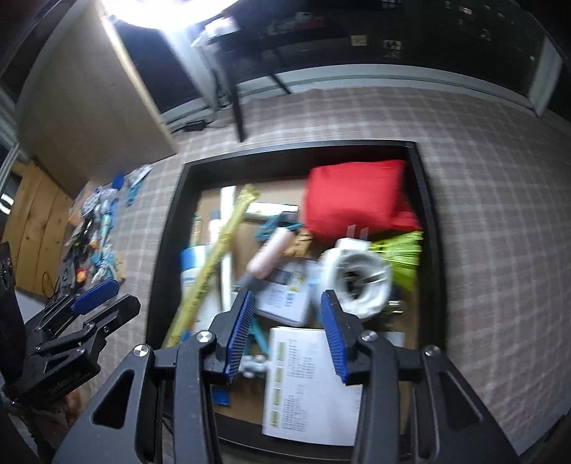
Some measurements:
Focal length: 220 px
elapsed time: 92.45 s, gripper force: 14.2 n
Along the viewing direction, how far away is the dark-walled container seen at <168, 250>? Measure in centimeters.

24.4 cm

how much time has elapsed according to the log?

the elapsed time is 92.45 s.

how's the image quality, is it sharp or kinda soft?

a bit soft and grainy

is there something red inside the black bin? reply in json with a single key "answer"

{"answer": "yes"}

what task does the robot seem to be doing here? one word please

picking

